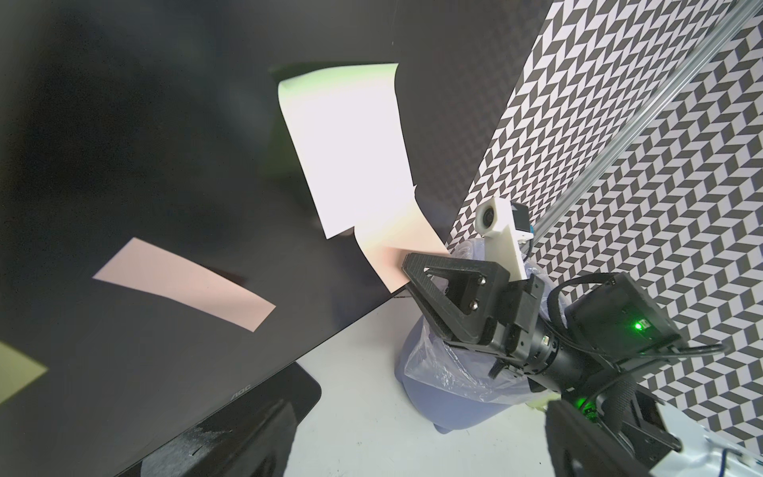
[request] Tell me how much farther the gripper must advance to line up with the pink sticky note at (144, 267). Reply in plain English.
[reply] The approach-axis offset between the TCP and the pink sticky note at (144, 267) is 3.4 centimeters.
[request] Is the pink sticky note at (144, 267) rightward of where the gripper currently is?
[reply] no
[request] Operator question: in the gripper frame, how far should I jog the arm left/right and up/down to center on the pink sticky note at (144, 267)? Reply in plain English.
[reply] Aligning the claw with the pink sticky note at (144, 267) in the gripper's frame takes 10.5 centimeters to the left and 3.2 centimeters up.
